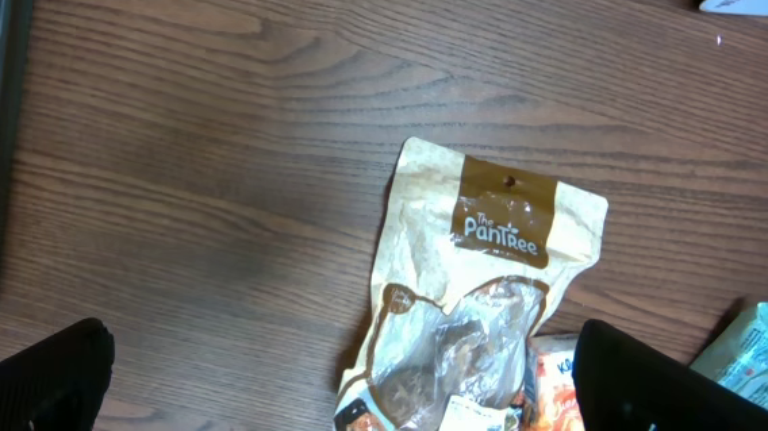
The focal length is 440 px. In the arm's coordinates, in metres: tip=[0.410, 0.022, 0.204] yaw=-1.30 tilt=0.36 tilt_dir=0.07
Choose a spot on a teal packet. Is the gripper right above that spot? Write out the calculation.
Teal packet: at (730, 362)
Going straight down, the gripper lands at: (314, 207)
Offset right in the image ≈ 0.298 m
Offset up in the image ≈ -0.110 m
Image right, in the arm's axes = (cos(yaw), sin(yaw)) = (cos(-1.30), sin(-1.30)) = (0.267, -0.964)
Image up, in the arm's axes = (-sin(yaw), cos(yaw)) = (0.964, 0.267)
Move = offset right × image right + offset up × image up = 0.298 × (0.267, -0.964) + (-0.110) × (0.964, 0.267) = (-0.026, -0.317) m
Target = tip + move = (0.410, 0.022) + (-0.026, -0.317) = (0.384, -0.295) m
Distance to move = √((-0.026)² + (-0.317)²) = 0.318 m
Lined up (within 0.02 m)? 0.318 ≥ 0.02, so no
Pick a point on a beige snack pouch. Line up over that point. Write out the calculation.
Beige snack pouch: at (492, 233)
Going straight down, the gripper lands at: (314, 207)
Offset right in the image ≈ 0.117 m
Offset up in the image ≈ -0.014 m
Image right, in the arm's axes = (cos(yaw), sin(yaw)) = (cos(-1.30), sin(-1.30)) = (0.267, -0.964)
Image up, in the arm's axes = (-sin(yaw), cos(yaw)) = (0.964, 0.267)
Move = offset right × image right + offset up × image up = 0.117 × (0.267, -0.964) + (-0.014) × (0.964, 0.267) = (0.018, -0.117) m
Target = tip + move = (0.410, 0.022) + (0.018, -0.117) = (0.428, -0.095) m
Distance to move = √(0.018² + (-0.117)²) = 0.118 m
Lined up before the move (within 0.02 m)? 0.118 ≥ 0.02, so no
